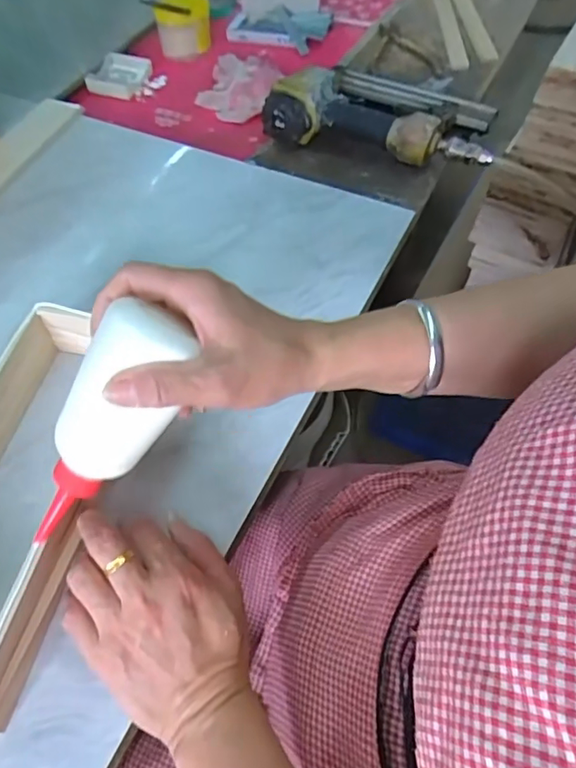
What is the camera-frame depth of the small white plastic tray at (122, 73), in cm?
78.3
